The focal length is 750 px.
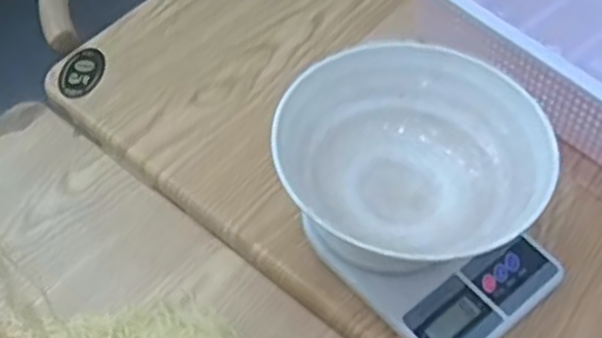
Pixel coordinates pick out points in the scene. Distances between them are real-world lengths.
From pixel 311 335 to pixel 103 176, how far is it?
0.905 feet

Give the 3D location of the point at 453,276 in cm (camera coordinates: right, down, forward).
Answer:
(13.0, 9.2, 65.6)

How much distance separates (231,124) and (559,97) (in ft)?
1.034

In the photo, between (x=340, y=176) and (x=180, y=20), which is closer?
(x=340, y=176)

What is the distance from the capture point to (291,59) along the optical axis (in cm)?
85.2

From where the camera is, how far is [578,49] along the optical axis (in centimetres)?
83.5

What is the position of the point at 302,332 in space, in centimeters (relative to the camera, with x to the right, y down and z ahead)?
(0.1, 14.6, 66.8)

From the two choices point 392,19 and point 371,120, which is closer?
point 371,120

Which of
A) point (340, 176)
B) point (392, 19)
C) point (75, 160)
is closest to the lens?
point (340, 176)

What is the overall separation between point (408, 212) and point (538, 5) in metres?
0.302

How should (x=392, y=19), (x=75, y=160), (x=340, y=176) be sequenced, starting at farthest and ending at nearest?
(x=392, y=19) → (x=75, y=160) → (x=340, y=176)

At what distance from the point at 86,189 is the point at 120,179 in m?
0.037

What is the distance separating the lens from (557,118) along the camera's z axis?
2.450ft

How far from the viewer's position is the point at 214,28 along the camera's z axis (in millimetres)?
888

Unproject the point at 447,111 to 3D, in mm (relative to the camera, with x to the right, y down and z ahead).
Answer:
(130, -51, 687)

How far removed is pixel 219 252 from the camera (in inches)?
28.15

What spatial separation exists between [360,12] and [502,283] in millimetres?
373

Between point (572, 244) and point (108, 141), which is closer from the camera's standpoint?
point (572, 244)

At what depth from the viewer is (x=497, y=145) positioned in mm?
671

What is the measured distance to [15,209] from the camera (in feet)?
2.421

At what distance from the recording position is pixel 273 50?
33.01 inches

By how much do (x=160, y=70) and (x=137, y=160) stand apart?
13.3cm

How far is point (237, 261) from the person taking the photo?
0.710m
